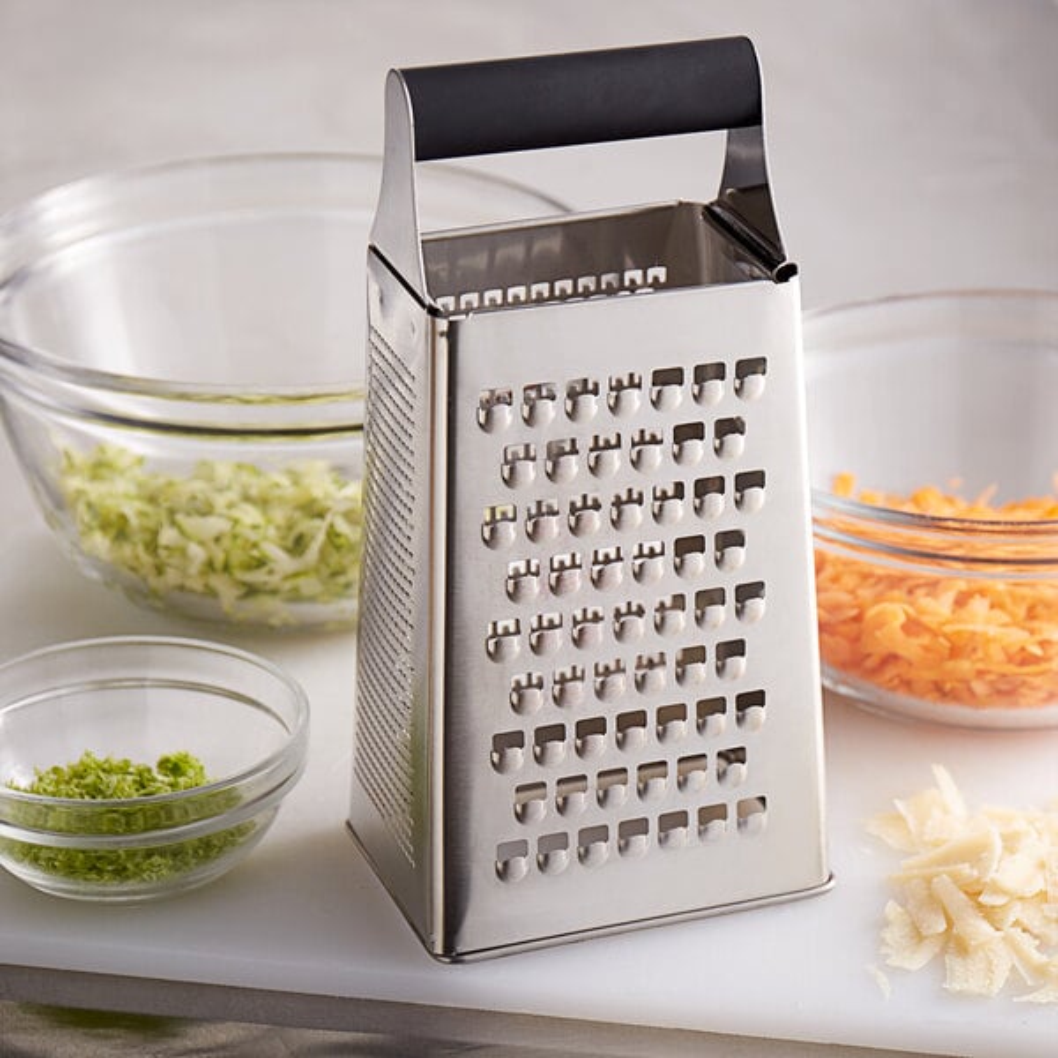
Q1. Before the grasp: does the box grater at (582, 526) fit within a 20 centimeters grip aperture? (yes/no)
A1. yes

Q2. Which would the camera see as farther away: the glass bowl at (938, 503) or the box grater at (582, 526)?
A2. the glass bowl

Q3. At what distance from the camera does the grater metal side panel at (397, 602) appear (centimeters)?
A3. 90.7 centimeters

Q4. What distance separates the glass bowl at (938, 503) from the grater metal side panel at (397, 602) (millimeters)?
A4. 236 millimeters

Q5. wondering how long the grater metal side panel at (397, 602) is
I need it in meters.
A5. 0.187 meters

